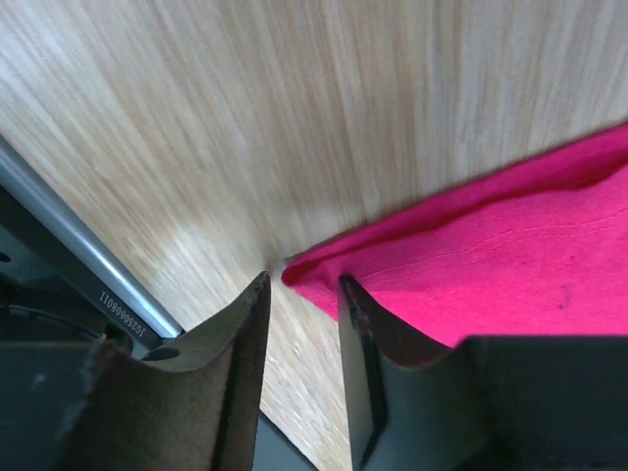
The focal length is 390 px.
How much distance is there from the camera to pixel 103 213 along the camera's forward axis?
13.2cm

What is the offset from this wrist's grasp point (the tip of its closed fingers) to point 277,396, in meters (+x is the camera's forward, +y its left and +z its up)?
(0.092, 0.020, -0.082)

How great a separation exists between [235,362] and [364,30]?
73 mm

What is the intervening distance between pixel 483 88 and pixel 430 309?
9.3cm

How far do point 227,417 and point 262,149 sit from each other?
0.229 ft

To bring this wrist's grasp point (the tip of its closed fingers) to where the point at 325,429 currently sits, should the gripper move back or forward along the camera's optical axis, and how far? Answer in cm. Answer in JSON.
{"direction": "forward", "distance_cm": 13.1}

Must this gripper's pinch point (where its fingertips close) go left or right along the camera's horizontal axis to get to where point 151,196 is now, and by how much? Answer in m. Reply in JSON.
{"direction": "left", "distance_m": 0.049}

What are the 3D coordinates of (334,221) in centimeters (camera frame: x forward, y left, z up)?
(12.6, -0.6, 0.5)

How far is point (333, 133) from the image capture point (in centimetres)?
10.2

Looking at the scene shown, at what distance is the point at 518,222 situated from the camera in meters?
0.116

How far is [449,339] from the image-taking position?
173 millimetres

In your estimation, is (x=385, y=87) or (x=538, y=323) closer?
(x=385, y=87)

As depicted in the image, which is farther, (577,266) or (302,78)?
(577,266)

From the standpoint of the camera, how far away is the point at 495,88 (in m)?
0.090

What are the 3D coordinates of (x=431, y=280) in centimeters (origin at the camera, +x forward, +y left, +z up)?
(14.2, -4.3, -1.6)

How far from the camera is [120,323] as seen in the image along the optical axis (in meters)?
0.174

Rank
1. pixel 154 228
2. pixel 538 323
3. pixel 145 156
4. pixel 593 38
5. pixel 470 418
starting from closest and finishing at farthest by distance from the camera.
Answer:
pixel 470 418
pixel 593 38
pixel 145 156
pixel 154 228
pixel 538 323

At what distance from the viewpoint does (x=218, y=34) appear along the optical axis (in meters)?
0.086

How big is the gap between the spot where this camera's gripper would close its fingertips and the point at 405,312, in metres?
0.044

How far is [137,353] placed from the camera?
0.189 m

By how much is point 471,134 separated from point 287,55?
0.051m

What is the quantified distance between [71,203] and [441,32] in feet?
0.406

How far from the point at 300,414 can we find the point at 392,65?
23.8 cm

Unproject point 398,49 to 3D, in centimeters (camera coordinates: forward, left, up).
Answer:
(8.5, -1.9, 4.2)

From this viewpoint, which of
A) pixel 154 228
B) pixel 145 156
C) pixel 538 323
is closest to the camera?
pixel 145 156

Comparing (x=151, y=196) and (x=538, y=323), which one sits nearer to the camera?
(x=151, y=196)

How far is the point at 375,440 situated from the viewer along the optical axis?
7.0 centimetres
